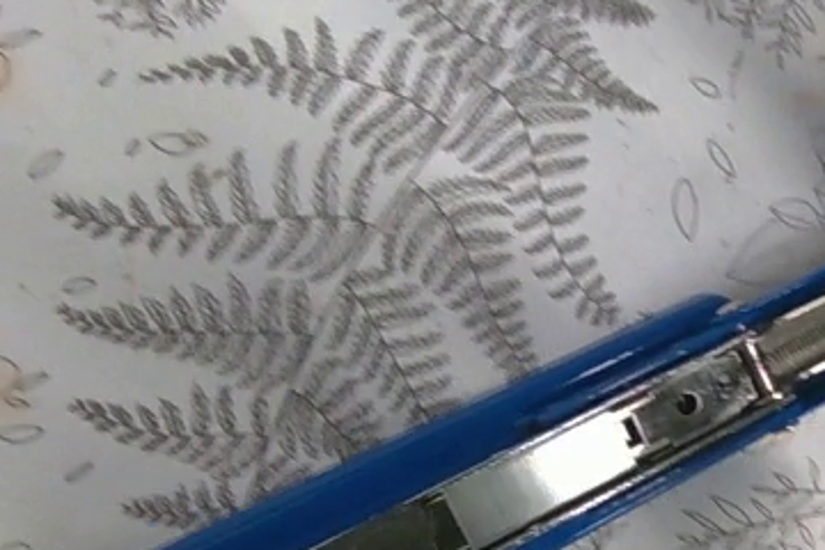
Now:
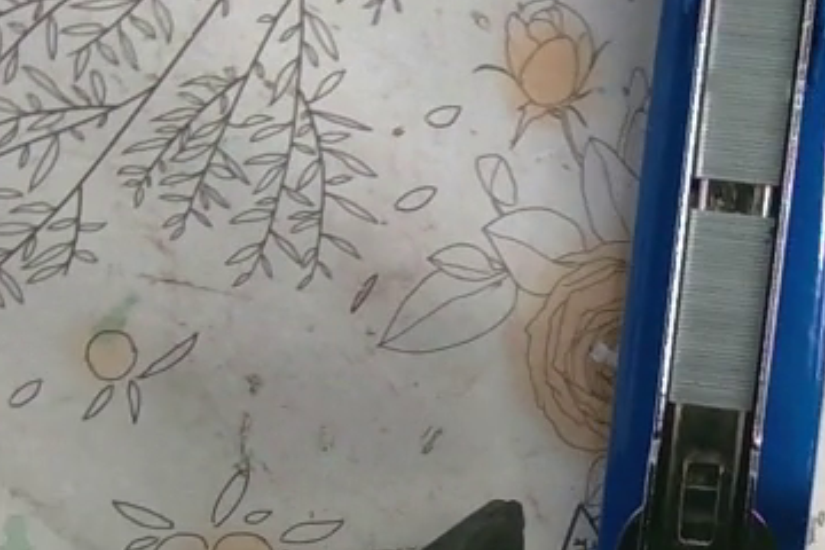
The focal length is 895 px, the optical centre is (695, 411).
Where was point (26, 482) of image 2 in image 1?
out of view
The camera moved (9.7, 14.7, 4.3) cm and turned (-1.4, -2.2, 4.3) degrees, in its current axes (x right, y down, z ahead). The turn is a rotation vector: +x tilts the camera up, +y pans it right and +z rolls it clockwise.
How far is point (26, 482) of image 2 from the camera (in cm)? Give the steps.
In image 1: out of view, so can't triangulate
Estimated depth ≈ 14.8 cm
